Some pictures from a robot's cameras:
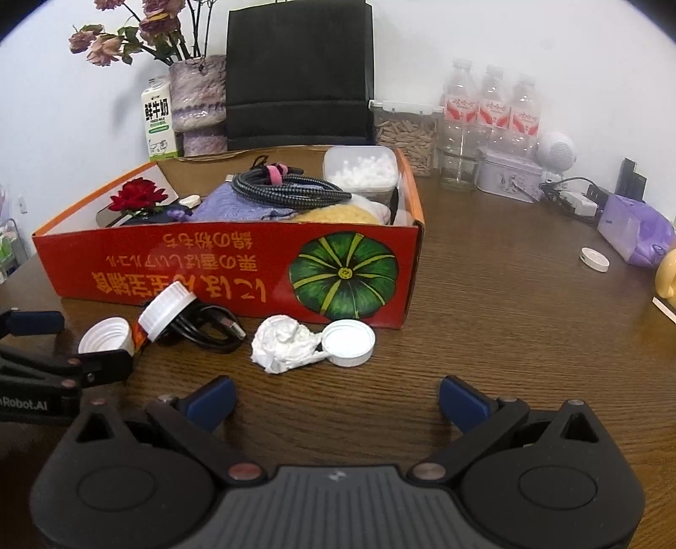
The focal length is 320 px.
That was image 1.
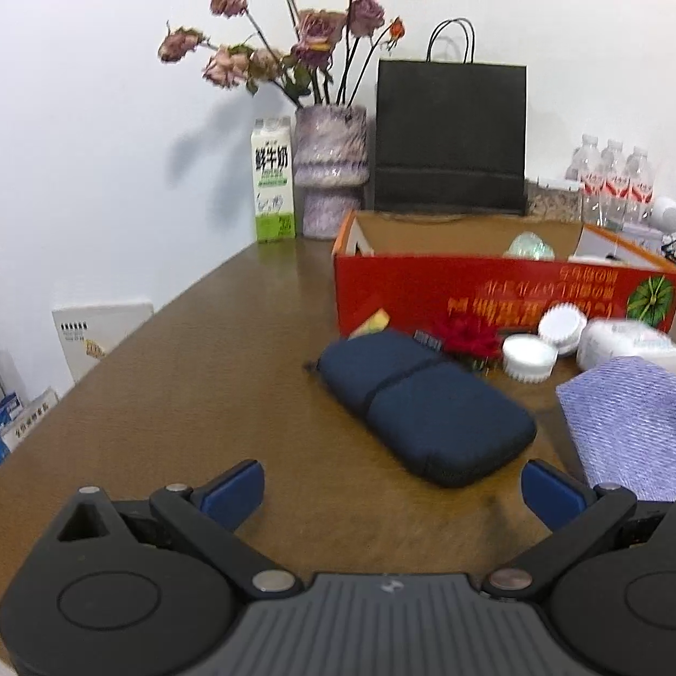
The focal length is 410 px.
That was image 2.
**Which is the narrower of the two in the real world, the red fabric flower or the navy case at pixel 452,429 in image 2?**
red fabric flower

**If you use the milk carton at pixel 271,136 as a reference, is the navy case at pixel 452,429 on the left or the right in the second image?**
right

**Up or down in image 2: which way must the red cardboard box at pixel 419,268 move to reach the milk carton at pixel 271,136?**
up

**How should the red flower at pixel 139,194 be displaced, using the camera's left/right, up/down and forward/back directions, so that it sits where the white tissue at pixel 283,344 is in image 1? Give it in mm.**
165 right, 129 down and 85 back

